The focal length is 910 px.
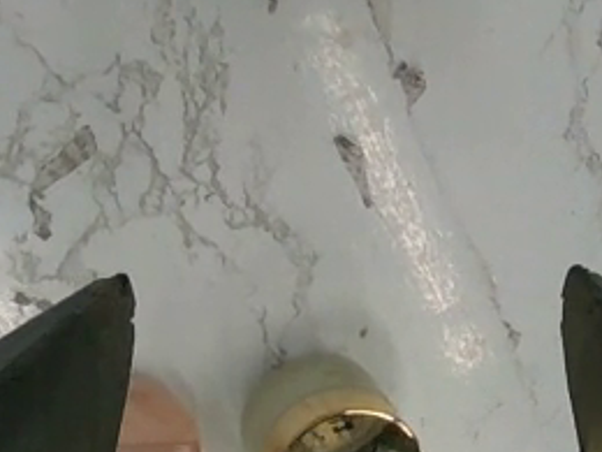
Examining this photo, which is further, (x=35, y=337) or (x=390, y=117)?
(x=390, y=117)

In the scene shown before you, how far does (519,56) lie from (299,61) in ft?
0.276

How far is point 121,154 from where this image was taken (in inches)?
12.09

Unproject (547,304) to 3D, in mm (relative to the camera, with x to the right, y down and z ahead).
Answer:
(99, 32, 362)

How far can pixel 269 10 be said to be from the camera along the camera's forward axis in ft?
1.005

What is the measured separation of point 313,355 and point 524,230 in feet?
0.311

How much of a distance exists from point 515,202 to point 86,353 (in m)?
0.250

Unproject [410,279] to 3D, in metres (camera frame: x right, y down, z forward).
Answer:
(0.042, 0.020, 0.345)

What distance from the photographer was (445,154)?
1.098ft

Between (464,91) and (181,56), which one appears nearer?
(181,56)

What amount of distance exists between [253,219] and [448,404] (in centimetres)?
11.2

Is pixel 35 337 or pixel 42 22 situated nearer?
pixel 35 337

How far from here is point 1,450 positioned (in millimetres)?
96

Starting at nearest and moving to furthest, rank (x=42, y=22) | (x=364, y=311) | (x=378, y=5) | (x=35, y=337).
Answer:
(x=35, y=337)
(x=42, y=22)
(x=378, y=5)
(x=364, y=311)

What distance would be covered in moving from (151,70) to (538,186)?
0.501 feet

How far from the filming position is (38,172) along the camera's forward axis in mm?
303

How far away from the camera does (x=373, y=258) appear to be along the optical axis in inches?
13.33

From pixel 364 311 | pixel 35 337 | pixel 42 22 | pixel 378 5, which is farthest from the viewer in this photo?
pixel 364 311

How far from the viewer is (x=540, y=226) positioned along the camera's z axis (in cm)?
35.2

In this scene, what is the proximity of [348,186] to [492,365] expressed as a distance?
9.7 centimetres

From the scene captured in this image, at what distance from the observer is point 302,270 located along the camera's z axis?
33.3 cm

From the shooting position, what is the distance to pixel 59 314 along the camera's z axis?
0.415 ft

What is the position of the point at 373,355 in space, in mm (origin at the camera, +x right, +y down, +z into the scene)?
(28, 49, 349)
